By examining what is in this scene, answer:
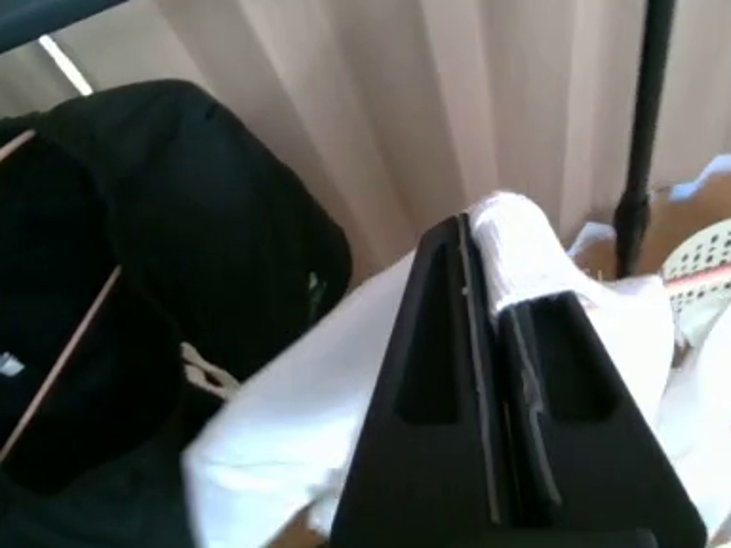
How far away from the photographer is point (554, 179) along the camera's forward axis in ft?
3.545

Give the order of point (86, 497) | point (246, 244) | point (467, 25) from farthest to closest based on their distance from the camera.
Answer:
point (467, 25) → point (246, 244) → point (86, 497)

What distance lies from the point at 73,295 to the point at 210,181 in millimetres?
131

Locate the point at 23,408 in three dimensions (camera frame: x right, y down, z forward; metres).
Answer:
(-0.212, 0.084, 0.413)

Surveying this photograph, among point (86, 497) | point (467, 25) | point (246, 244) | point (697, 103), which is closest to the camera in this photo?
point (86, 497)

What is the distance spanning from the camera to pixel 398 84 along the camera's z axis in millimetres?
825

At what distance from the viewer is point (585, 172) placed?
1093mm

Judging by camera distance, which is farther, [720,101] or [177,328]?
[720,101]

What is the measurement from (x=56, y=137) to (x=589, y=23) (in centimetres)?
71.1

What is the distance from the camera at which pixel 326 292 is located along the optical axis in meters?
0.730

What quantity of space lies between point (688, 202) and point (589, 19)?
66.4 cm

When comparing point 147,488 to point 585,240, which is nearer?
point 147,488

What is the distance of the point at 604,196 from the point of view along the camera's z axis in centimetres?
117.7

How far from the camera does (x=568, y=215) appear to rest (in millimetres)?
1191

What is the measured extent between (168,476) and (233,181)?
232 mm

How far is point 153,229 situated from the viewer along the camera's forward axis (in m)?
0.446

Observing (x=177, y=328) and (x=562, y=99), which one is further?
(x=562, y=99)

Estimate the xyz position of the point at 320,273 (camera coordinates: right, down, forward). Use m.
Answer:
(-0.048, -0.003, 0.710)

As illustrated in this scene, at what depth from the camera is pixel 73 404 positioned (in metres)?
0.432

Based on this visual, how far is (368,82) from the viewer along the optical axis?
0.811m

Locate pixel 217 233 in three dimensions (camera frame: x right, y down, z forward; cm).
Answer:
(-11.6, -3.4, 51.0)

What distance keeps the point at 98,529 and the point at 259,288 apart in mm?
226

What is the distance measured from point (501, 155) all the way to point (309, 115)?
342 millimetres
